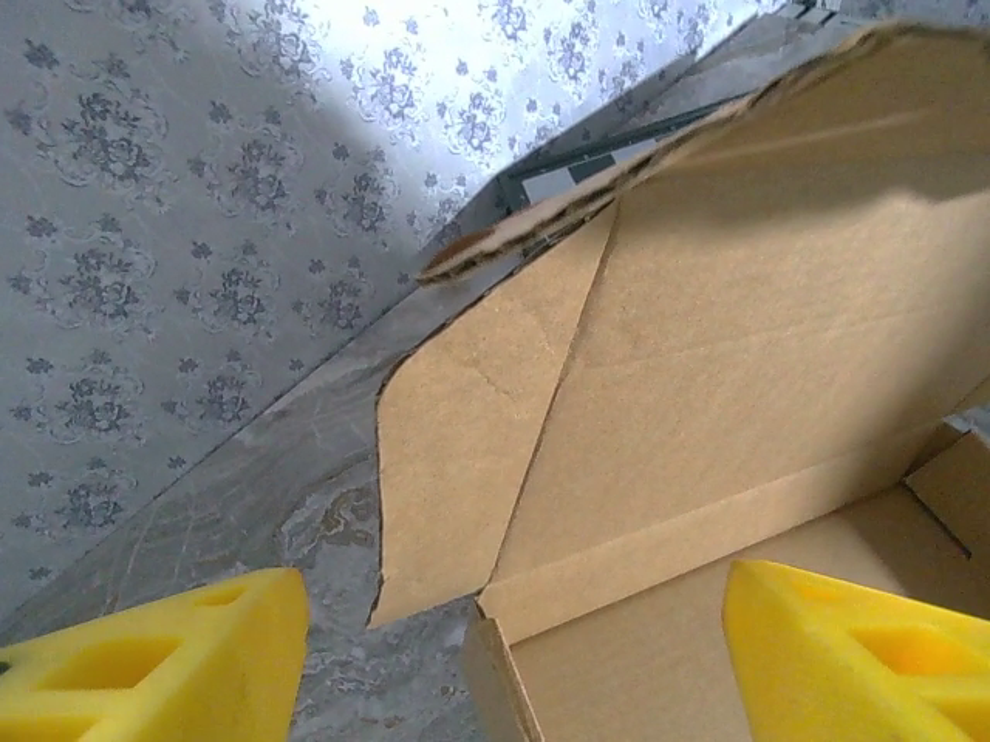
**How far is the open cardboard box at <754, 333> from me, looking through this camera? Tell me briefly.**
It's about 18.3 cm away.

